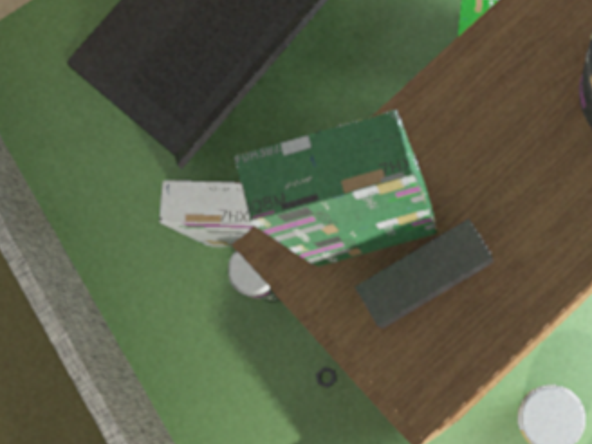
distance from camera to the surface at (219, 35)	1.42m
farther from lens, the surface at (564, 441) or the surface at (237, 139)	the surface at (237, 139)
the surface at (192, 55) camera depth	1.42m
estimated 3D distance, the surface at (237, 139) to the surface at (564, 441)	0.63m
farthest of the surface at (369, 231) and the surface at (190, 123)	the surface at (190, 123)
